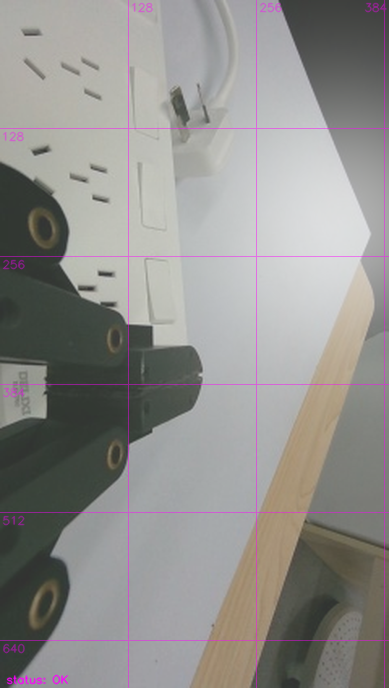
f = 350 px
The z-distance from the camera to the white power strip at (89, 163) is 5.6in.
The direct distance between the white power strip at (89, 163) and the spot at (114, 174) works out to 0.4in.
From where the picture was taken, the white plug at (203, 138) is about 7.1in away.
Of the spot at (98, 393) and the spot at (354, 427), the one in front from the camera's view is the spot at (98, 393).
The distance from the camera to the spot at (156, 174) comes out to 6.5in.
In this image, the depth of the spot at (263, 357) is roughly 10.0in.
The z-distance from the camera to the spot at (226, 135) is 7.3in.
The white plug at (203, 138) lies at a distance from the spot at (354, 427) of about 54.1in.
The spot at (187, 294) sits 8.2in from the camera.
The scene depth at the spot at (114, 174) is 5.9in.
